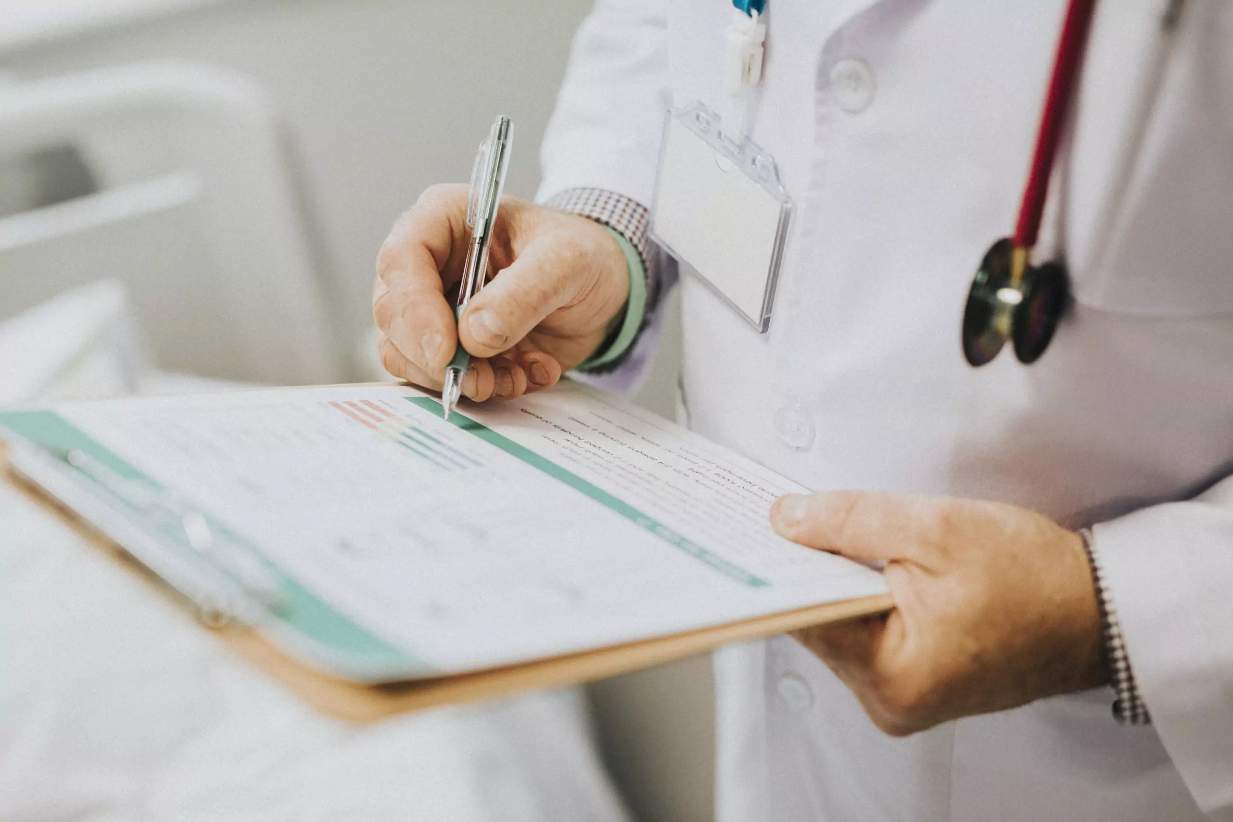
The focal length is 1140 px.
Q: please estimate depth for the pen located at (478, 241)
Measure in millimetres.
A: 538mm
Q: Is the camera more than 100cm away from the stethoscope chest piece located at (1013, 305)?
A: no
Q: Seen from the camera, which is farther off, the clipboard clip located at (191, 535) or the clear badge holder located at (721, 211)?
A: the clear badge holder
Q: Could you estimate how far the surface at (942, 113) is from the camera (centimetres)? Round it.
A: 45cm
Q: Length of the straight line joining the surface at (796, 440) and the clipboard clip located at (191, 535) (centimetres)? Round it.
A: 28cm
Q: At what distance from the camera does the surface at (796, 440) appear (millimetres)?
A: 542mm
